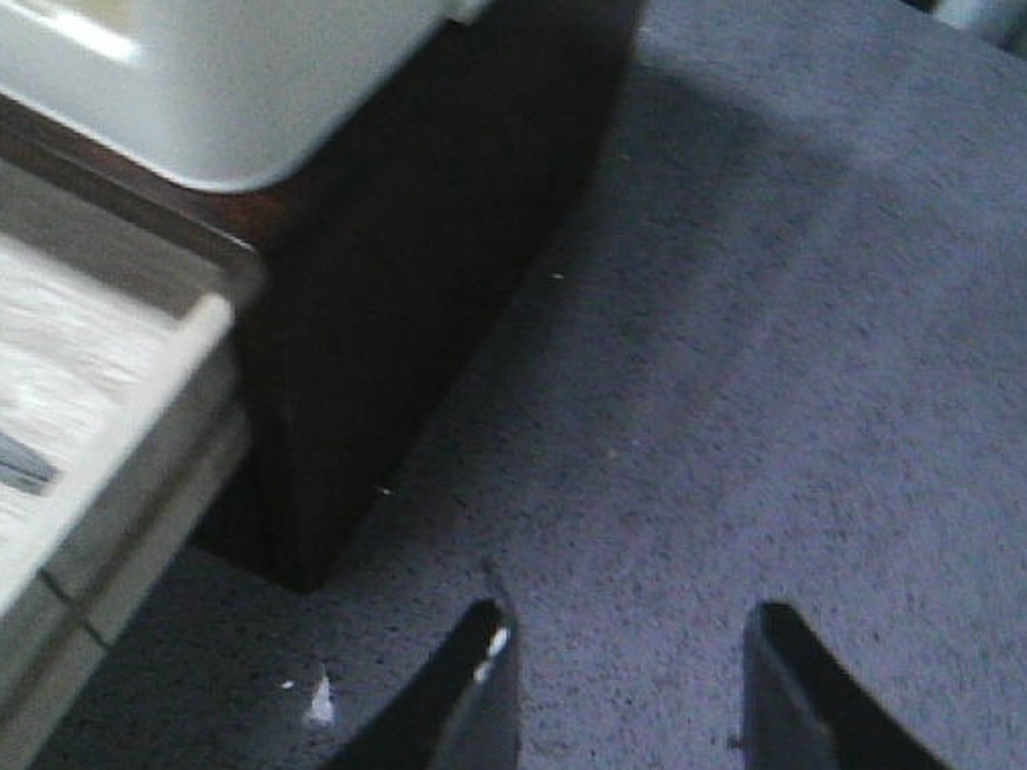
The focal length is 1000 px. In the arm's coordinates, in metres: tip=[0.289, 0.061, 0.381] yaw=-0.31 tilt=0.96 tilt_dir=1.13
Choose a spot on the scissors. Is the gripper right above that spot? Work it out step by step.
Scissors: pixel (21, 468)
Spot straight below the gripper: below the picture
Error right in the picture ≈ -0.134 m
Error up in the picture ≈ 0.088 m
Picture right, in the arm's axes = (cos(yaw), sin(yaw)) = (cos(-0.31), sin(-0.31)) = (0.952, -0.305)
Picture up, in the arm's axes = (-sin(yaw), cos(yaw)) = (0.305, 0.952)
Move = error right × picture right + error up × picture up = -0.134 × (0.952, -0.305) + 0.088 × (0.305, 0.952) = (-0.101, 0.125) m
New position = tip + move = (0.289, 0.061) + (-0.101, 0.125) = (0.188, 0.186) m
Length of the move = √((-0.101)² + 0.125²) = 0.161 m
Lined up (within 0.02 m)? 0.161 ≥ 0.02, so no
